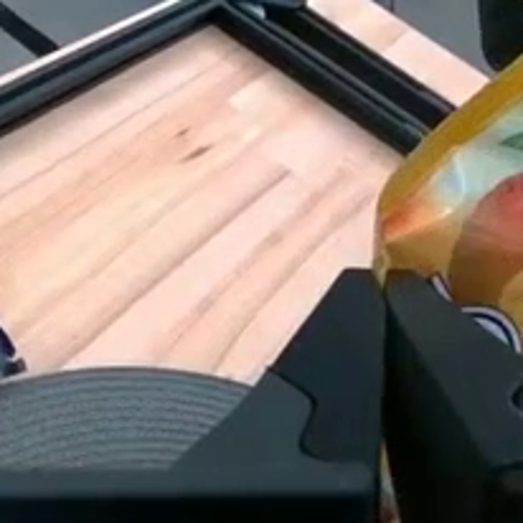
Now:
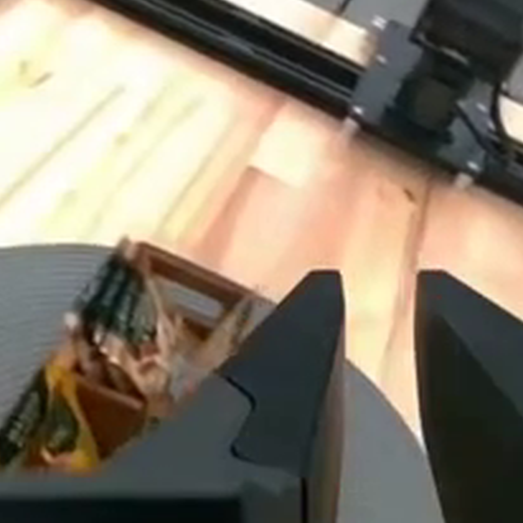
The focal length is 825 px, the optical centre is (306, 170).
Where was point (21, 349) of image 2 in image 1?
hidden
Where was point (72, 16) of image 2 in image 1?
[244, 79]
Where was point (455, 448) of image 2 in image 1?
on the gripper
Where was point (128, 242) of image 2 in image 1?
hidden
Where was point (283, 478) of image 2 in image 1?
on the gripper
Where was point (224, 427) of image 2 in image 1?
on the gripper
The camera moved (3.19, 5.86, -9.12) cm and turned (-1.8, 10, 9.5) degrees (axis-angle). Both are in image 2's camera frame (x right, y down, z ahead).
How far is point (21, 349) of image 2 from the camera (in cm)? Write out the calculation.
In image 1: hidden, so can't triangulate
Estimated depth ≈ 43.3 cm
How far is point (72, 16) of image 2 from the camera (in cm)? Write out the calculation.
In image 1: (244, 79)
Lens distortion: small
Corrected for the turn = (244, 79) rotated by (1.8, -10, -9.5) degrees = (79, 74)
Parallax in y = 74 - 16 = 58 px
Pixels from centre = 74 - 170 = -96 px
Depth = (focal length · move down - pixels from centre · move ahead) / parallax = (825 · 5.86 - (-96) · (-9.12)) / 58 = (4834.5 - 875.52) / 58 = 3958.98 / 58 = 68.3 cm
